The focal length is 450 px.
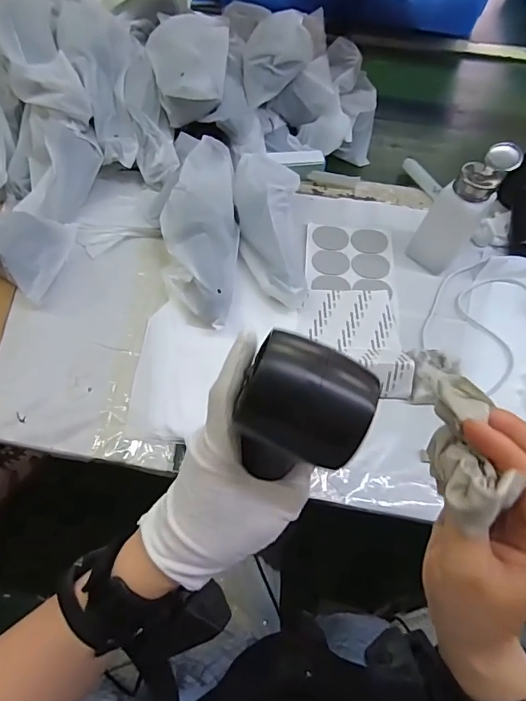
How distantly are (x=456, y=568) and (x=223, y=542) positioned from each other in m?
0.12

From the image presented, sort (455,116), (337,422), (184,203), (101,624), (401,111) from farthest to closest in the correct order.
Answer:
1. (455,116)
2. (401,111)
3. (184,203)
4. (101,624)
5. (337,422)

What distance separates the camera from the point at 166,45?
56.2 centimetres

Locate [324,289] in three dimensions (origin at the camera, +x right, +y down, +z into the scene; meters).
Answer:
(0.073, -0.074, 0.542)

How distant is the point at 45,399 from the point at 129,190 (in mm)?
311

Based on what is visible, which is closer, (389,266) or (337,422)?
(337,422)

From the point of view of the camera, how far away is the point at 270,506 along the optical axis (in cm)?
26.6

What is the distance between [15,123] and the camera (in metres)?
0.59

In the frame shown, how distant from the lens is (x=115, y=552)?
29.3cm

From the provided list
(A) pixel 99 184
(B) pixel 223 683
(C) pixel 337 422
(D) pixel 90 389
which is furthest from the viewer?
(A) pixel 99 184

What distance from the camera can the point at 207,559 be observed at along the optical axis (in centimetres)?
26.4

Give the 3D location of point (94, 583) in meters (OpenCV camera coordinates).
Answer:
(-0.108, 0.149, 0.282)

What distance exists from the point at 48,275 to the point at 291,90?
42.1 centimetres

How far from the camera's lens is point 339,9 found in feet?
2.87

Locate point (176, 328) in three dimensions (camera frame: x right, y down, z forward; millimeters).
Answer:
(-99, -25, 499)

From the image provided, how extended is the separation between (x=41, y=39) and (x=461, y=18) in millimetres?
774

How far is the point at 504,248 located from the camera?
1.961 ft

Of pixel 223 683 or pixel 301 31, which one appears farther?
pixel 301 31

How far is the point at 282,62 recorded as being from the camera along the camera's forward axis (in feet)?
1.88

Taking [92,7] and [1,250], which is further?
[92,7]

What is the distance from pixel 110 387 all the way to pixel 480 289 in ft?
1.49

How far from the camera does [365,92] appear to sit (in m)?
0.69

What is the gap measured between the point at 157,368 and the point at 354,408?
307mm
